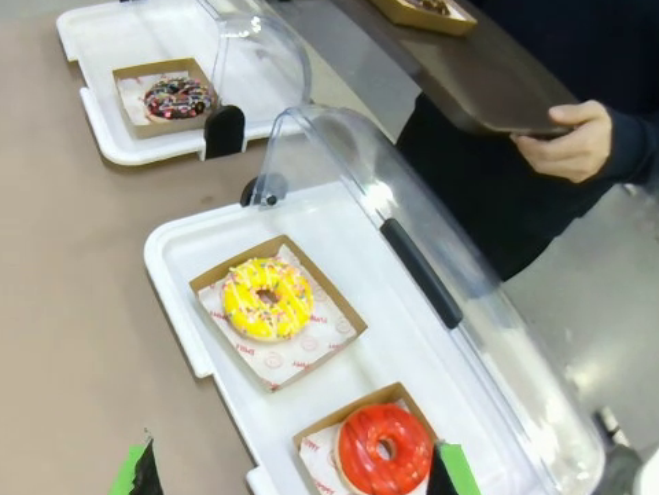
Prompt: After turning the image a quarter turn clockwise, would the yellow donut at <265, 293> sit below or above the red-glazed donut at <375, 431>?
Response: above

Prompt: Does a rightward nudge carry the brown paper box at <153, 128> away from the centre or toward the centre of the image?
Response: toward the centre

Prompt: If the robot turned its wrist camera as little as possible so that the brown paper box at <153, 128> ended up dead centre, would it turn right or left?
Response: left

